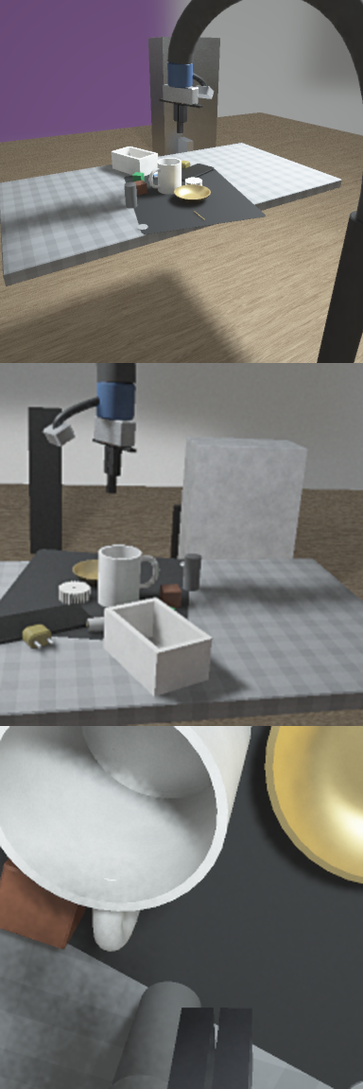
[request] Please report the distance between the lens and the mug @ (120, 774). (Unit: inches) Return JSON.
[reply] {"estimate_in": 11.1}
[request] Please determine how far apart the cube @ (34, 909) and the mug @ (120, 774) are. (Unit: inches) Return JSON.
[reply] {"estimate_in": 2.6}
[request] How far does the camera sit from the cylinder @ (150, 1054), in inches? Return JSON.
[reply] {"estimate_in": 11.7}
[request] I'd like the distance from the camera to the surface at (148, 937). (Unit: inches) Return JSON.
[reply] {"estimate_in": 12.9}
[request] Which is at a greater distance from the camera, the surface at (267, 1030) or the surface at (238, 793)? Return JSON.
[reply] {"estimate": "surface at (267, 1030)"}
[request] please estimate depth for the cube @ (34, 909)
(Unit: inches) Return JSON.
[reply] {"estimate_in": 11.5}
